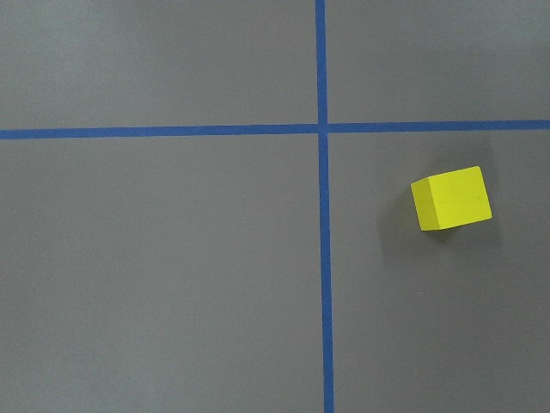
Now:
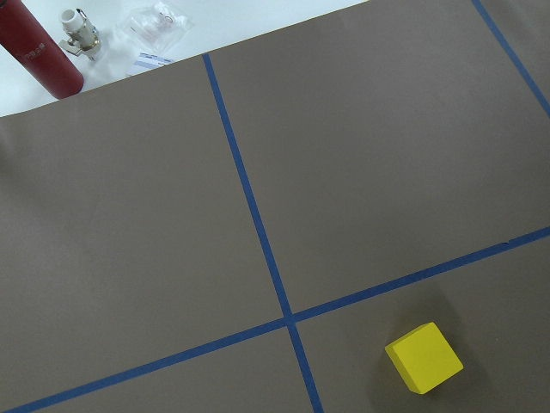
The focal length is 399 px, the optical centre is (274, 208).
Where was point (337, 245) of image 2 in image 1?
[399, 66]
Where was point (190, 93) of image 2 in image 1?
out of view
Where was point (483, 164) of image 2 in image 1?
out of view
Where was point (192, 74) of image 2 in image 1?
out of view
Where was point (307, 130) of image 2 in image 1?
out of view
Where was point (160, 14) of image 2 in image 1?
out of view
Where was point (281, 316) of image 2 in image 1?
[315, 122]
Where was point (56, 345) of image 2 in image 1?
[66, 79]
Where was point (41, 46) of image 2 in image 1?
out of view
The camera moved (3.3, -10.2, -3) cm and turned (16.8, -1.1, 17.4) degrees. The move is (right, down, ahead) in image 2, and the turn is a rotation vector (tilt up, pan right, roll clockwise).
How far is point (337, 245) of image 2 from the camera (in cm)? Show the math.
Match in image 1: (399, 66)
Lens distortion: small
Without the rotation = (399, 66) rotated by (-16.8, 1.1, -17.4) degrees = (370, 157)
Disparity in y = 157 - 245 = -88 px
Pixels from centre = 157 - 208 = -51 px
Depth = (focal length × move down - pixels from centre × move ahead) / disparity = (399 × (-10.2) - (-51) × (-3)) / (-88) = (-4069.8 - 153) / (-88) = -4222.8 / (-88) = 48.0 cm
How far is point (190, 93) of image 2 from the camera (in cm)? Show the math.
Match in image 1: out of view, so can't triangulate
Depth by eye ≈ 57.4 cm
